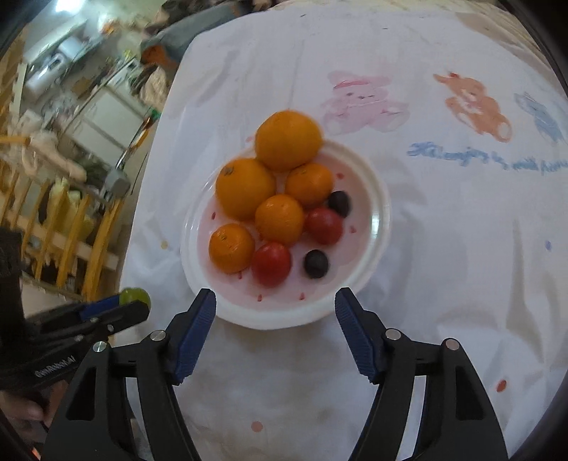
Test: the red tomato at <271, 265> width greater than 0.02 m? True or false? True
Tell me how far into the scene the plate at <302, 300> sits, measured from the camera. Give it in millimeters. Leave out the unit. 164
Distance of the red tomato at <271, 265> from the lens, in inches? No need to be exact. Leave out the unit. 7
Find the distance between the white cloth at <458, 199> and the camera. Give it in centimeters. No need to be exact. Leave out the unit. 14
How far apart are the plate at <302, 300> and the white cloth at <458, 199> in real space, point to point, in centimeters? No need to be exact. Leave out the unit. 16
